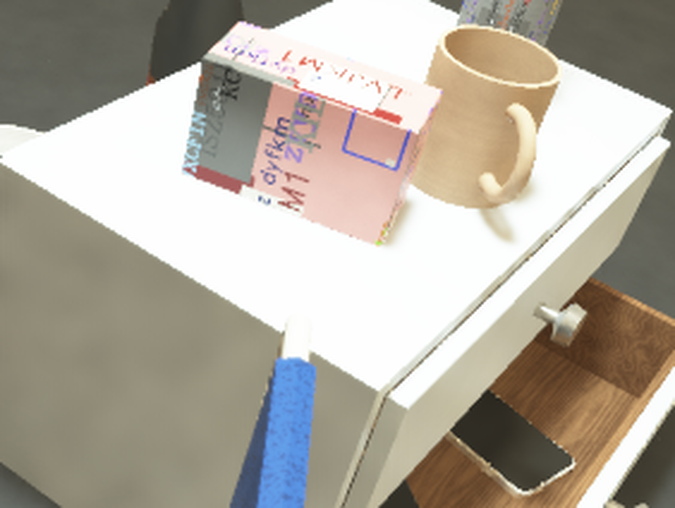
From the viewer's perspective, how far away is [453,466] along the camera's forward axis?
825 millimetres

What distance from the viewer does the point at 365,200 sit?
24.45 inches

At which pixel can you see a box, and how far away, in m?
(307, 130), 0.610 m

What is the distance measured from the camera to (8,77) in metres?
1.152

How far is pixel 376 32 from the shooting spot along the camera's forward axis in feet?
2.850

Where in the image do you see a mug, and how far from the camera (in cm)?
(484, 116), 65.7 cm

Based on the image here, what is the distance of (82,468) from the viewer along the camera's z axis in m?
0.686
